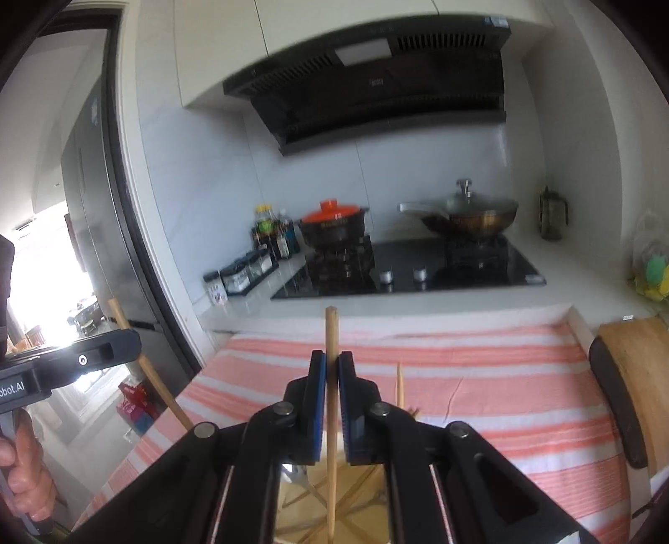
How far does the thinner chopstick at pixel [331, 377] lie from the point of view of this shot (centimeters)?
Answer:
I'd estimate 11.9 cm.
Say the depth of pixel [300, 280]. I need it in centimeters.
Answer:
Approximately 81.3 cm.
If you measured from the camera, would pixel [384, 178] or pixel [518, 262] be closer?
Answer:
Going with pixel [518, 262].
